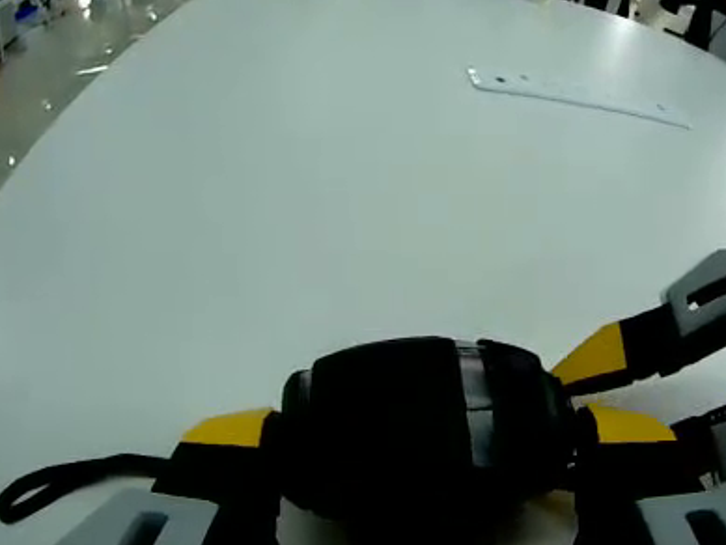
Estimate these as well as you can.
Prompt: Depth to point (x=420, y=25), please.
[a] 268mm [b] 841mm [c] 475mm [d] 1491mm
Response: [c]

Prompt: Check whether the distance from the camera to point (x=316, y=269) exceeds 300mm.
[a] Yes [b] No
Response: [b]

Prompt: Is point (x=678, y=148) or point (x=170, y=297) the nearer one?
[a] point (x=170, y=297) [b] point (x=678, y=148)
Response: [a]

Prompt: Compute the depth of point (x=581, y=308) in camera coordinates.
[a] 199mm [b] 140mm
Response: [a]

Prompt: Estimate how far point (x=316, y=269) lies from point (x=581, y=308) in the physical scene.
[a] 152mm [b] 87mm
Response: [a]

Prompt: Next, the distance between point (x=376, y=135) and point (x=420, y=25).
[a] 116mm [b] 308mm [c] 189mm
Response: [b]

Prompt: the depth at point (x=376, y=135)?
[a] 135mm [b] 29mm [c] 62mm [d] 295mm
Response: [d]

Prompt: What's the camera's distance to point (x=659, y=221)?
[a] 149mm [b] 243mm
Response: [b]

